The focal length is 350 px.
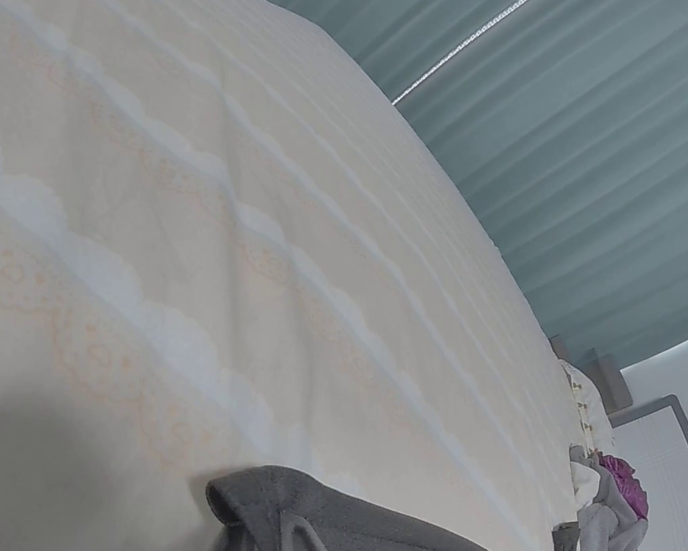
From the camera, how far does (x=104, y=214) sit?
0.296ft

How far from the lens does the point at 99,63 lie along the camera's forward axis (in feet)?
0.421

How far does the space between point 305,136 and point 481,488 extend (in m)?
0.273

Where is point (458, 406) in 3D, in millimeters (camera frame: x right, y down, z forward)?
(81, 86, 227)

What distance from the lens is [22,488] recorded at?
40mm

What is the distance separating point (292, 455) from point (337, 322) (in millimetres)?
69

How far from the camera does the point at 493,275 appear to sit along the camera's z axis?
2.308 ft

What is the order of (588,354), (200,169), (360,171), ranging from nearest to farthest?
(200,169), (360,171), (588,354)

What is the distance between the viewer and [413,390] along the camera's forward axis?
184 mm

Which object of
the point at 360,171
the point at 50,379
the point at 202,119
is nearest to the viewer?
the point at 50,379

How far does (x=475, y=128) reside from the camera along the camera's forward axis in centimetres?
125.2

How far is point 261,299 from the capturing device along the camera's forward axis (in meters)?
0.125

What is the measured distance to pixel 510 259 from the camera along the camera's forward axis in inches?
56.84

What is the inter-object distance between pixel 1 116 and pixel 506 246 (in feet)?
5.095

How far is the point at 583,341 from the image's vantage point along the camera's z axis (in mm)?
1531

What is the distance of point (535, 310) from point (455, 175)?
69.5cm

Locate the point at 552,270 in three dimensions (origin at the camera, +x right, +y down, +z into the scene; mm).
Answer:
(878, -47, 1421)

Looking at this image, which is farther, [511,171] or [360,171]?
[511,171]

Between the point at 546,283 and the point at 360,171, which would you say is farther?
the point at 546,283

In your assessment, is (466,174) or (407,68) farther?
(466,174)

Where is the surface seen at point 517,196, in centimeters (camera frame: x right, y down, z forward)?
(66.8, -31.4, 132.6)

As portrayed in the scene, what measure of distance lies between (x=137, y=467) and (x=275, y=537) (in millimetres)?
36

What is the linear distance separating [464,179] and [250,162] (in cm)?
131.0
